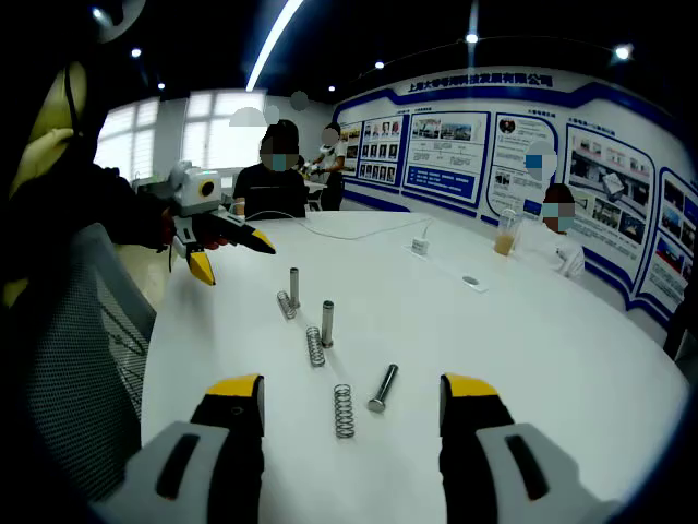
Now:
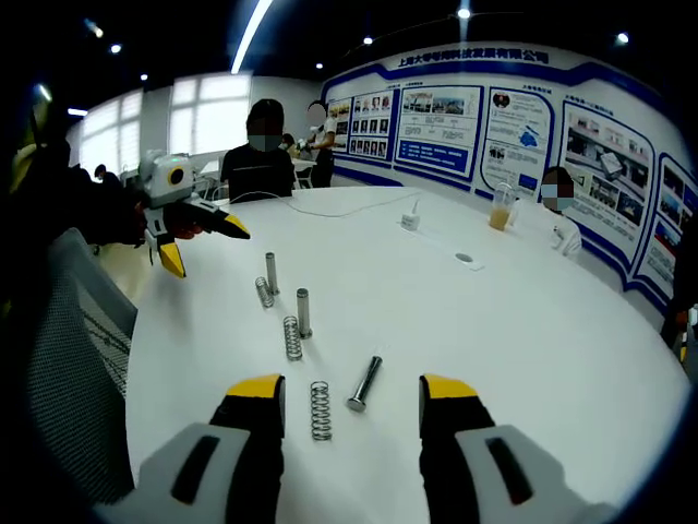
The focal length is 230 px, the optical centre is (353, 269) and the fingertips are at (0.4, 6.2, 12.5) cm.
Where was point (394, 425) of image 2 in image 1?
[410, 425]
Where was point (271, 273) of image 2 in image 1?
[293, 287]
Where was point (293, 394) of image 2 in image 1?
[316, 396]
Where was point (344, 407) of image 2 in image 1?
[364, 408]
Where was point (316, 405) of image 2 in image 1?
[340, 406]
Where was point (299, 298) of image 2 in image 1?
[325, 309]
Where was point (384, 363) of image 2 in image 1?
[400, 370]
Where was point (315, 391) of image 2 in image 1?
[338, 393]
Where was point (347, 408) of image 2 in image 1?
[367, 410]
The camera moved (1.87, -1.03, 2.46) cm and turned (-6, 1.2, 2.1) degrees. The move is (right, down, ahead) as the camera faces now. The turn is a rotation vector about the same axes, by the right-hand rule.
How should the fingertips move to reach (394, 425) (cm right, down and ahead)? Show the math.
Match in image 1: (410, 425)
Lens distortion: large, but it mostly cancels out here
Without the rotation = (410, 425) rotated by (6, -1.2, -2.1) degrees = (406, 389)
Parallax in y = 389 - 425 = -36 px
Pixels from centre = 389 - 269 = 120 px
Depth = (focal length · move down - pixels from centre · move ahead) / parallax = (230 · (-1.03) - 120 · 2.46) / (-36) = (-236.9 - 295.2) / (-36) = -532.1 / (-36) = 14.8 cm
Right of the camera ≈ 3.2 cm
Down from the camera ≈ 12.2 cm
From the fingertips = (right, down, depth) - fingertips = (3.2, 12.2, 14.8) - (0.4, 6.2, 12.5) = (2.8, 6.0, 2.3) cm
Between the fingers? no
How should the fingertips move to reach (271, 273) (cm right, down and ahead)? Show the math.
Match in image 1: (293, 287)
Lens distortion: too large to triangulate
Depth ≈ 28.0 cm
Right of the camera ≈ -10.5 cm
Down from the camera ≈ 0.5 cm
From the fingertips = (right, down, depth) - fingertips = (-10.5, 0.5, 28.0) - (0.4, 6.2, 12.5) = (-10.9, -5.7, 15.5) cm
Between the fingers? no
